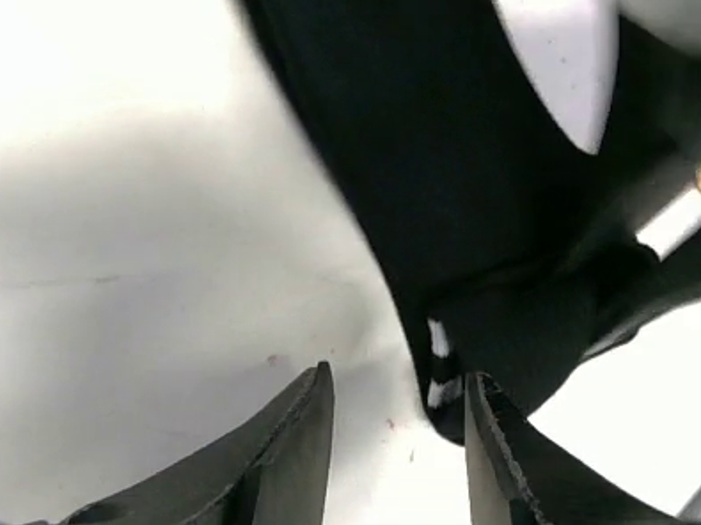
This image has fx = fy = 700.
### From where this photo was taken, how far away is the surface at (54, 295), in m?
about 0.141m

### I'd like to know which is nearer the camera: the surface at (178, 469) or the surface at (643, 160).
the surface at (178, 469)

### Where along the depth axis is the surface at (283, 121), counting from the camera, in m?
about 0.170m

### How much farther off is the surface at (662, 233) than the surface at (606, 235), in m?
about 0.090m

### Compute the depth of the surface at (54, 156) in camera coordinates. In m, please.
about 0.140m

